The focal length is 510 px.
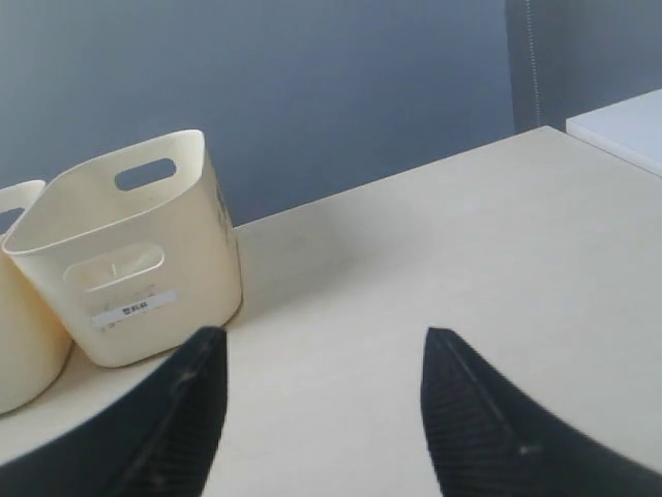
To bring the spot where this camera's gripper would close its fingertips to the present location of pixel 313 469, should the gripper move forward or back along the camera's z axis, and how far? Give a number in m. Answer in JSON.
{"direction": "forward", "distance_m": 0.209}

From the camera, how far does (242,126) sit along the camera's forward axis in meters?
0.924

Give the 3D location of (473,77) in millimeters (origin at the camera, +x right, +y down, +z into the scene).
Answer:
(260, -270, 925)

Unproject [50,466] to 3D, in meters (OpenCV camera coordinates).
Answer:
(-0.035, 0.030, 0.064)

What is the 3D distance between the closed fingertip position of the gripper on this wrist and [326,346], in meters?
0.314

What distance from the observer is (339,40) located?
87.6cm

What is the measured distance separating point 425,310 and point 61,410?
0.329 m

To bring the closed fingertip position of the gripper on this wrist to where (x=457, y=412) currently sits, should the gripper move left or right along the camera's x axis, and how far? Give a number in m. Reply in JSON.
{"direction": "right", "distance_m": 0.024}

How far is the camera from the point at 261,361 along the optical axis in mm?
433

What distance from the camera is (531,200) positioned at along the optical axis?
53.3 centimetres

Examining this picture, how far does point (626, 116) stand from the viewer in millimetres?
617

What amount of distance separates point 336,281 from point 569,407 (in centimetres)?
24.1

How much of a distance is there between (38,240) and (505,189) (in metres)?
0.481

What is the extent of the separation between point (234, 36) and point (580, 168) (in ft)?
1.906

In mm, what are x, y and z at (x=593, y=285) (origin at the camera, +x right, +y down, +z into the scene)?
(206, 46, 402)

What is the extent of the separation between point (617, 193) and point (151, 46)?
719 millimetres

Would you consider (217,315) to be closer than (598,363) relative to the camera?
No

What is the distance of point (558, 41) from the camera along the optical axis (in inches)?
33.53

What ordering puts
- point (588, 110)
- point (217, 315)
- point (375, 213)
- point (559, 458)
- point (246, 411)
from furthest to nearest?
point (588, 110)
point (375, 213)
point (217, 315)
point (246, 411)
point (559, 458)

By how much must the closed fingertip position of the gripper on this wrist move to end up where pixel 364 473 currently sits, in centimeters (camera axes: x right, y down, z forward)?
(2.2, 12.1, 19.7)

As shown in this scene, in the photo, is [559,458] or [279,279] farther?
[279,279]

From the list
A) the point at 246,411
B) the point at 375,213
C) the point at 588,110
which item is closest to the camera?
the point at 246,411

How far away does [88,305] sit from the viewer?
43.5 centimetres

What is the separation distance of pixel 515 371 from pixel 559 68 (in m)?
0.690

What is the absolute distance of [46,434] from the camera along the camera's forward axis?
1.410ft

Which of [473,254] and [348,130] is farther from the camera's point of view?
[348,130]

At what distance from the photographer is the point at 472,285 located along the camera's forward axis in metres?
0.443
